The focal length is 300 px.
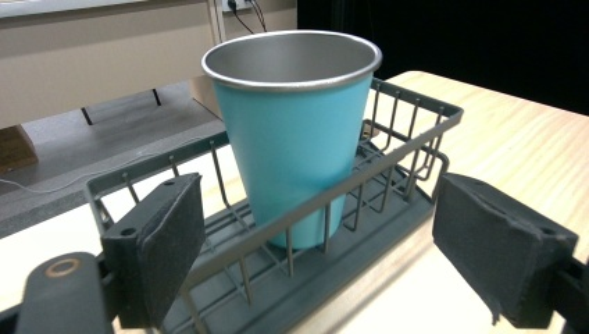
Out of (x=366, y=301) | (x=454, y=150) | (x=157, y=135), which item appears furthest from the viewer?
(x=157, y=135)

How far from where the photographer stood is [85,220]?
11.15 inches

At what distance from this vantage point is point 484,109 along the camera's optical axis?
17.27 inches

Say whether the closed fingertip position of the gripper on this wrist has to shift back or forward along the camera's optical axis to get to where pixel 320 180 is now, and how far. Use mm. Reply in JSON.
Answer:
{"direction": "forward", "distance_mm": 40}

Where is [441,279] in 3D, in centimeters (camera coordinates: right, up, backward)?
(10.8, -8.2, -22.2)

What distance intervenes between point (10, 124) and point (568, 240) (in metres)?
1.615

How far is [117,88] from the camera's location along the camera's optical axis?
1.321 metres

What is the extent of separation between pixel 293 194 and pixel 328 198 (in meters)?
0.018

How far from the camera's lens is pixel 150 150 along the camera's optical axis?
160.6cm

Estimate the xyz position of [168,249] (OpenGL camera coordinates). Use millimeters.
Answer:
(-31, -21, -75)

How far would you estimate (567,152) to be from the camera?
0.347 m

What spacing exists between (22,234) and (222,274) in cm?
21.5

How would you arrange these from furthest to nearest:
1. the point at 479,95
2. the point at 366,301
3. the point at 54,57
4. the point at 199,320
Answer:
the point at 54,57 > the point at 479,95 > the point at 366,301 > the point at 199,320

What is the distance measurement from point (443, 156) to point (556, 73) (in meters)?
0.809

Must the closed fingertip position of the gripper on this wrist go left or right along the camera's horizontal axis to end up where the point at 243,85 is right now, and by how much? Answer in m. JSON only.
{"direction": "left", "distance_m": 0.030}

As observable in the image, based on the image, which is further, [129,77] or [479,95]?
[129,77]

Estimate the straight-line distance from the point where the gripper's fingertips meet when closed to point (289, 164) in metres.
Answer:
0.033

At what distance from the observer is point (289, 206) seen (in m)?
0.163

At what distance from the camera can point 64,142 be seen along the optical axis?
1.706 meters

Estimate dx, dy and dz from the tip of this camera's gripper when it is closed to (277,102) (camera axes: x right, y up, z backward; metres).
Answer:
(-0.017, 0.034, -0.009)

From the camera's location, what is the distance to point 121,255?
0.063 meters

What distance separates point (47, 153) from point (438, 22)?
1.956m

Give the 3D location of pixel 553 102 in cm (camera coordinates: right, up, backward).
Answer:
(69.4, 17.4, -80.1)

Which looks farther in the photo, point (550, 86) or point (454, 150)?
point (550, 86)

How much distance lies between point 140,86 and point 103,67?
0.532ft

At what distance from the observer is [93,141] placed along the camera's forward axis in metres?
1.704

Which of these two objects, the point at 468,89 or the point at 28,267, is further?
the point at 468,89
